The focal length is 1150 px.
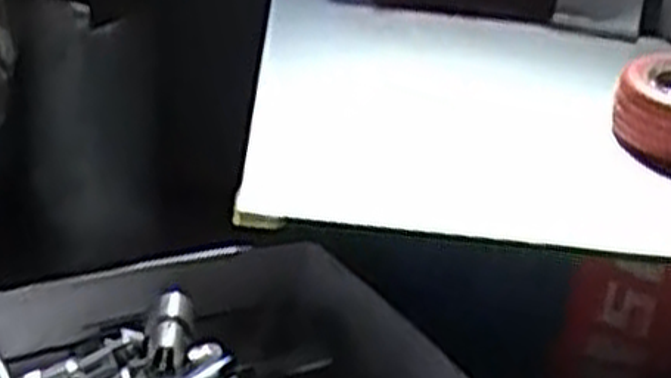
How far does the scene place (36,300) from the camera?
3.207ft

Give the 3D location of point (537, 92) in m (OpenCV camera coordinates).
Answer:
(0.189, -0.090, 1.083)

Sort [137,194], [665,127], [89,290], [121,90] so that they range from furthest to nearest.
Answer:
[137,194]
[121,90]
[89,290]
[665,127]

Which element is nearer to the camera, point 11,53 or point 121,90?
point 11,53

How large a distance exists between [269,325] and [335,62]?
261 mm

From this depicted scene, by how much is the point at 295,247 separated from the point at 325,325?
7.8cm

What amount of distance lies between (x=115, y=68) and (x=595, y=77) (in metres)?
0.456

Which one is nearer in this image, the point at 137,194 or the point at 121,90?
the point at 121,90

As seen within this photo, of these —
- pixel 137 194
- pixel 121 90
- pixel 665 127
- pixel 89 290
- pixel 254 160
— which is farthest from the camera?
pixel 137 194

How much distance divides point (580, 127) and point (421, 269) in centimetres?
21.4

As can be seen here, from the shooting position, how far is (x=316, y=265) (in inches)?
41.90

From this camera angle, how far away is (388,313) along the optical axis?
1016 mm

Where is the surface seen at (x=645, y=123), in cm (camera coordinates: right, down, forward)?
(24.0, -5.1, 90.1)

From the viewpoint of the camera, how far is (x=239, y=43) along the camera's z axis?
124.2 centimetres

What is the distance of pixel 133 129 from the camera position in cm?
118.7

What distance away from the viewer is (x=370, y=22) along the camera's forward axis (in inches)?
41.79

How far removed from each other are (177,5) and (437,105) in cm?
28.5

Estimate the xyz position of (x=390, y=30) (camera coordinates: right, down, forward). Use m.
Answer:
(0.050, -0.146, 1.066)

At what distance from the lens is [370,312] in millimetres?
1031

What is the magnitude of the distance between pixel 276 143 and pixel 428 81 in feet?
0.775

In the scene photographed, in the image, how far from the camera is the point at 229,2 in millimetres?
1212

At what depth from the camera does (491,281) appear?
1.032 meters

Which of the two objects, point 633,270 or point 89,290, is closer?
point 633,270
